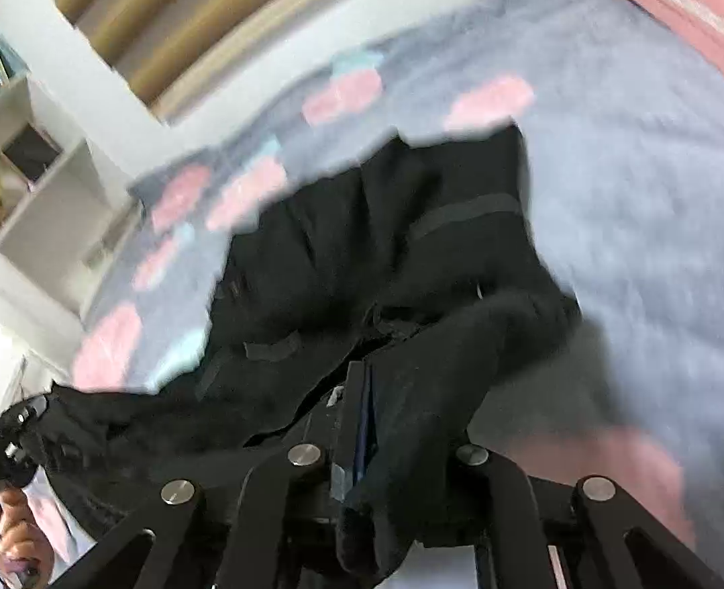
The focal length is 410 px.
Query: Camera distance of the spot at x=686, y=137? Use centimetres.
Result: 30.7 centimetres
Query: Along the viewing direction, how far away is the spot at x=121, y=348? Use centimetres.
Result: 80.8 centimetres
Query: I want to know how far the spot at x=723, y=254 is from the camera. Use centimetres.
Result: 23.0 centimetres
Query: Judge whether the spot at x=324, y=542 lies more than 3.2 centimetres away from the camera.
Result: yep
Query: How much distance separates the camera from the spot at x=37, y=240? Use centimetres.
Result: 110.3 centimetres
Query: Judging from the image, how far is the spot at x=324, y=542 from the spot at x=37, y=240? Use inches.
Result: 60.6 inches
